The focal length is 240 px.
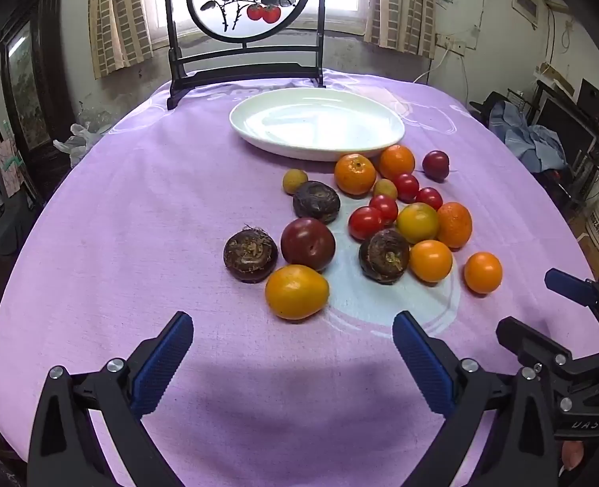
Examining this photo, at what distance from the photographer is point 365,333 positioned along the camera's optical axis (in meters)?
0.159

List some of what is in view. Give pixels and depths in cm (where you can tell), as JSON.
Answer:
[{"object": "purple tablecloth", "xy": [137, 222], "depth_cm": 21.7}, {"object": "empty white plate", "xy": [316, 122], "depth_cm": 35.1}, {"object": "round painted screen", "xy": [248, 8]}, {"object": "yellow-orange fruit", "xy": [296, 291], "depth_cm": 14.5}]

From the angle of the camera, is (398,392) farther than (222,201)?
No

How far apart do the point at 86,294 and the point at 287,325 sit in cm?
19.3

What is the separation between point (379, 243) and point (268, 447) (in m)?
0.163

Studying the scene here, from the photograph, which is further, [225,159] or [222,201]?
[225,159]

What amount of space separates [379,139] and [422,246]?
0.212 m

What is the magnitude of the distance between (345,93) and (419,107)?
19.7 centimetres

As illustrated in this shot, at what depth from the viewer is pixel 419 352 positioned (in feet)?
0.268

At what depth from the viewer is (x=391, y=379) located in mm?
138

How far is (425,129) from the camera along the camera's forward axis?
376mm

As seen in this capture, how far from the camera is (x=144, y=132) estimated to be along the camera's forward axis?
34.3cm

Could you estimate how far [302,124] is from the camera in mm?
343

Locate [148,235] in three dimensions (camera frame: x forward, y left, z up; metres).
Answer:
(0.207, 0.149, 0.008)

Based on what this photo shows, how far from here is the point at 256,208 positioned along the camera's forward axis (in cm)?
23.3

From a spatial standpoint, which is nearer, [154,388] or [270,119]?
[154,388]

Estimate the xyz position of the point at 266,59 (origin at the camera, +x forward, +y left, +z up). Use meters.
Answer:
(0.907, 0.147, 0.868)

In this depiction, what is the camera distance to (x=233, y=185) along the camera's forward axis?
0.254 meters
